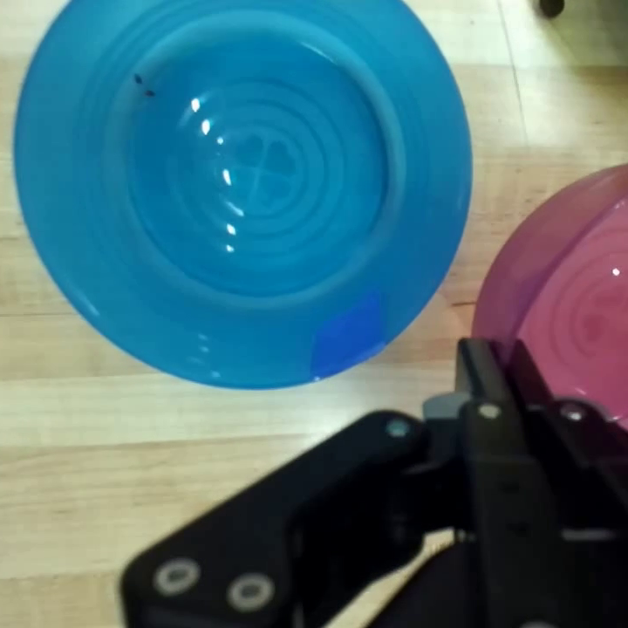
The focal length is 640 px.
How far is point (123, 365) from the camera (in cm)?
22.6
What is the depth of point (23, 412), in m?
0.226
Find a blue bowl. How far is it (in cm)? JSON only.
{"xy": [245, 151], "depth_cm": 21.1}
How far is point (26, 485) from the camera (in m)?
0.233
